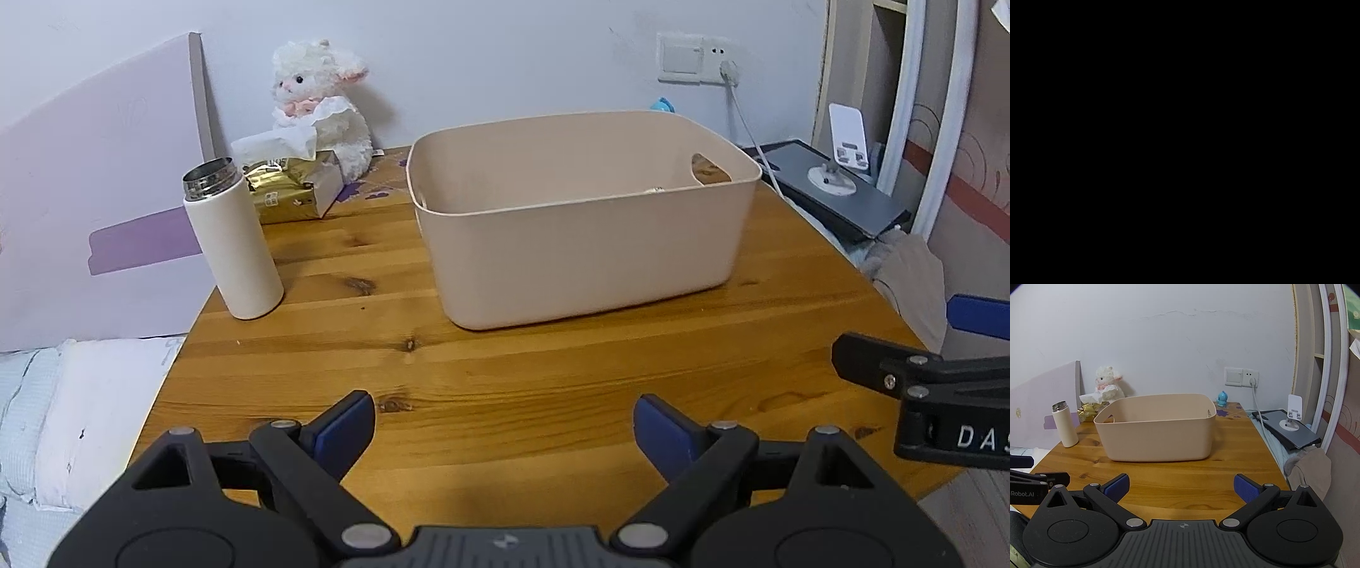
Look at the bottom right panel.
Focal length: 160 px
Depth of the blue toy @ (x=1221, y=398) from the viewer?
71.8 cm
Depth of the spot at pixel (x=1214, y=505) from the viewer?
28.0 cm
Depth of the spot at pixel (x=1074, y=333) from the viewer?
61.9 cm
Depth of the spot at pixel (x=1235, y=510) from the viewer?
26.6 cm
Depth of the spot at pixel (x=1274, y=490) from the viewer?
8.0 cm
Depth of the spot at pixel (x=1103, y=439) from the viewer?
35.0 cm
